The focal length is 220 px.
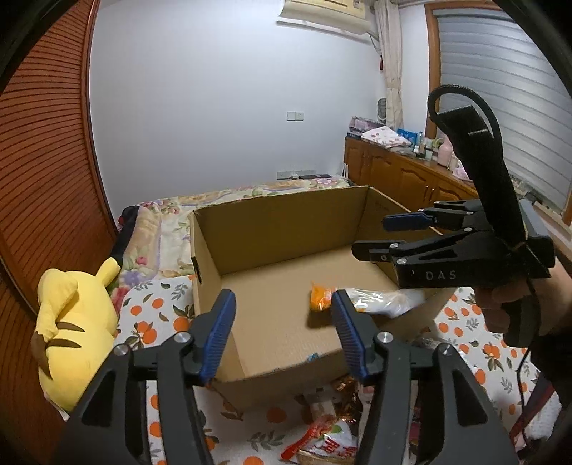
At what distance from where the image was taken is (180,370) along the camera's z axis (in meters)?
0.058

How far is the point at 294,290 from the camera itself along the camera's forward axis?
329 mm

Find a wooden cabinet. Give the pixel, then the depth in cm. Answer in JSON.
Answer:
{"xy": [400, 175], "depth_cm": 154.0}

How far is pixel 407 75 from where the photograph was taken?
144.5 cm

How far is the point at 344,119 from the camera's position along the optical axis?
2004mm

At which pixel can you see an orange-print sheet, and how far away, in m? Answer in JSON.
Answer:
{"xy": [157, 315], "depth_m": 0.276}

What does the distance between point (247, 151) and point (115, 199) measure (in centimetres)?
139.4

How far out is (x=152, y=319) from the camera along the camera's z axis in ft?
0.877

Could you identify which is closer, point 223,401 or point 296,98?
point 223,401

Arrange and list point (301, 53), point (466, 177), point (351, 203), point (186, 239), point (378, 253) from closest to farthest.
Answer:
point (378, 253) < point (351, 203) < point (186, 239) < point (466, 177) < point (301, 53)

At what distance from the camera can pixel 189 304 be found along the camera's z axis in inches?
11.79

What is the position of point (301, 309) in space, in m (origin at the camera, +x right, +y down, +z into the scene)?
(0.024, 0.101, 0.299)

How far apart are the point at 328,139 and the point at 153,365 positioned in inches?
92.42

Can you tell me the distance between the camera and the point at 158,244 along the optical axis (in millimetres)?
808

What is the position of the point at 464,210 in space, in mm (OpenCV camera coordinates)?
(170, -26, 155)

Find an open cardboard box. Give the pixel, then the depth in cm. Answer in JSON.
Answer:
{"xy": [279, 222], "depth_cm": 34.3}

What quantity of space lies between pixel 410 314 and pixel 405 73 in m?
2.366

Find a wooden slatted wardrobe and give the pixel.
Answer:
(43,179)

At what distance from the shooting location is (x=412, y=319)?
0.170 m

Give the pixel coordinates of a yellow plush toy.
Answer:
(75, 329)

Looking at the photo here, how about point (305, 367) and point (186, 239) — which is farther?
point (186, 239)

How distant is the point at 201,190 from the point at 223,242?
183.3cm
